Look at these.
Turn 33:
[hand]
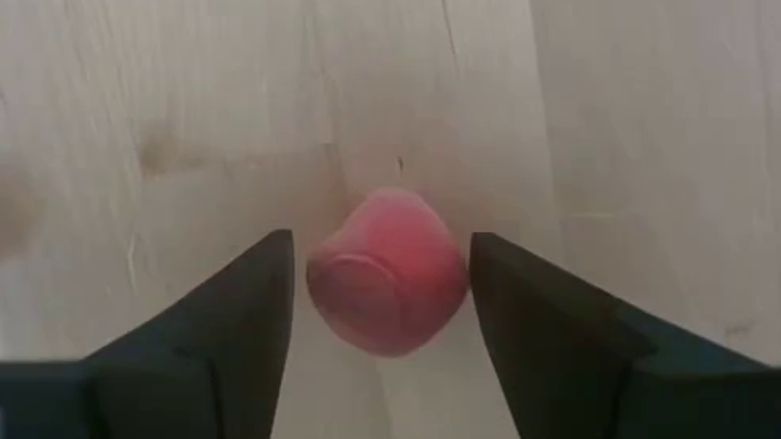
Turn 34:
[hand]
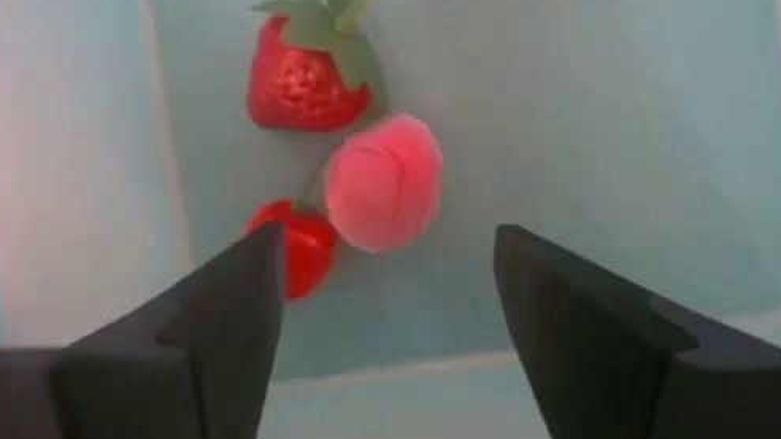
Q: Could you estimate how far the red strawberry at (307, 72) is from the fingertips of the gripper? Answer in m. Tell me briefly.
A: Looks like 0.047 metres.
